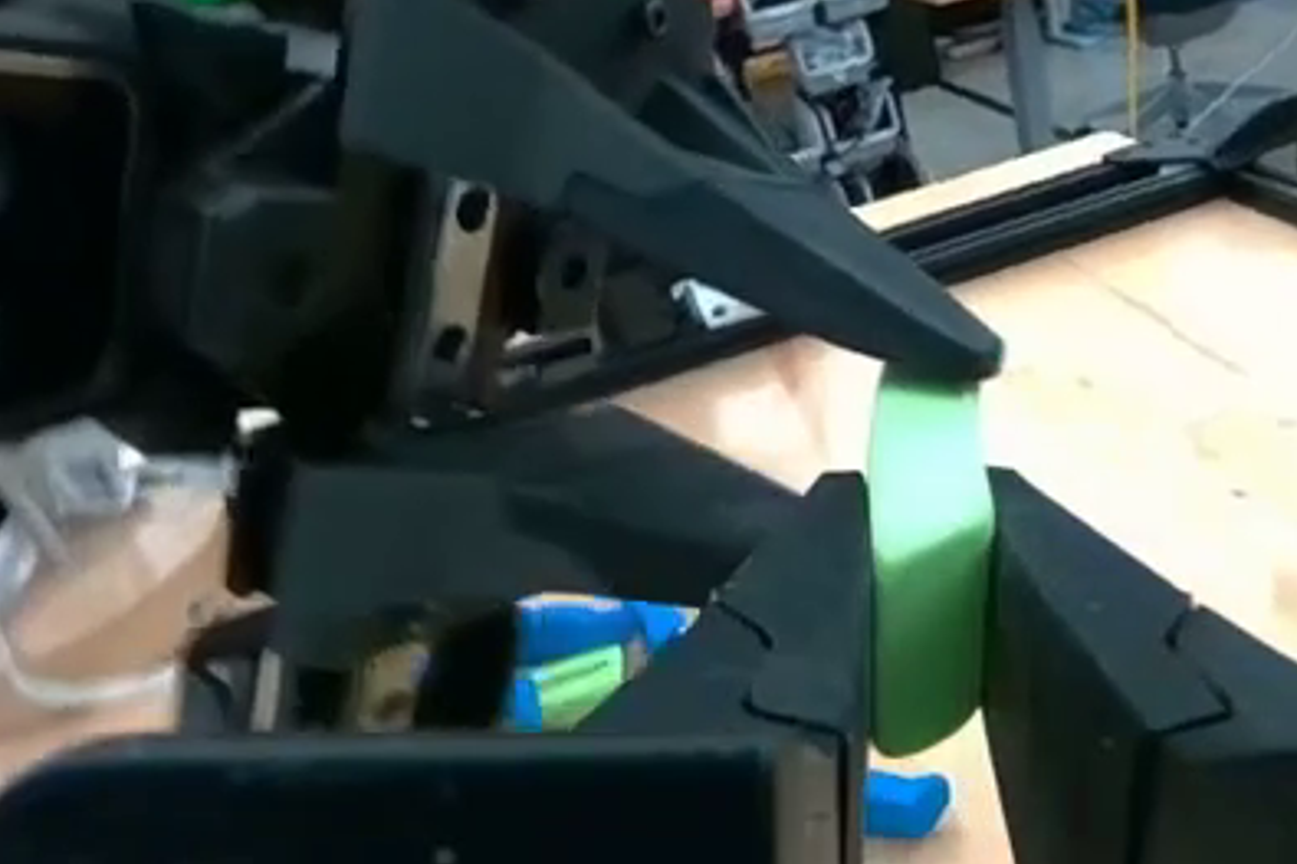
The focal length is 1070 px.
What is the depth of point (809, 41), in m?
2.126
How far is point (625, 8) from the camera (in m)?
0.139
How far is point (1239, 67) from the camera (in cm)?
343.6
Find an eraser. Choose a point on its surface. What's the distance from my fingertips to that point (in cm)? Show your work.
Where the fingertips would meet: pixel (910, 513), depth ≈ 10.9 cm
Eraser: pixel (930, 494), depth ≈ 9.3 cm
Ahead = object depth - fingertip depth = 9.3 - 10.9 = -1.6 cm
Right of the fingertips ≈ 0.0 cm
Down from the fingertips ≈ -0.4 cm
Total distance = sqrt(ahead^2 + right^2 + down^2) = sqrt((-1.6)^2 + 0.0^2 + (-0.4)^2) = 1.6 cm
